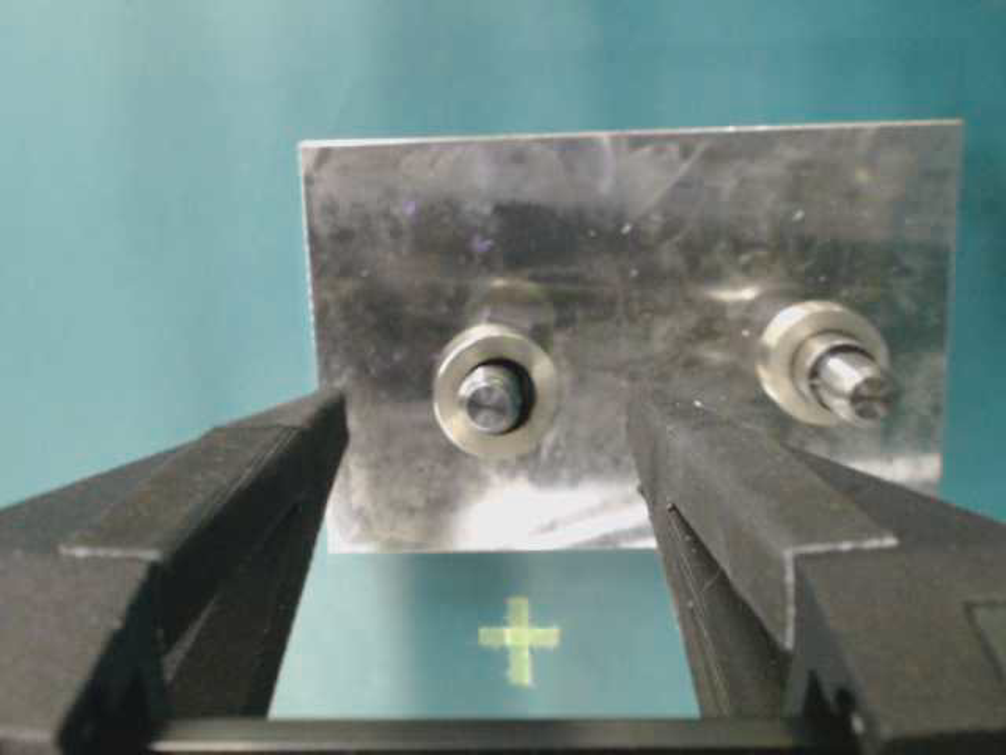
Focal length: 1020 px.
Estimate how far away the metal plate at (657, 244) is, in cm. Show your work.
Real size ≈ 14.7 cm
Edges: (317, 349), (946, 329)
Size in pixels = sqrt((946 - 317)^2 + (349 - 329)^2) = 629 px
Depth = focal length * real size / size in pixels = 1020 * 14.7 / 629 = 23.8 cm
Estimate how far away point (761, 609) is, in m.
0.10
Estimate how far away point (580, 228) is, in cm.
23.5
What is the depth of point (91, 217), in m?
0.27
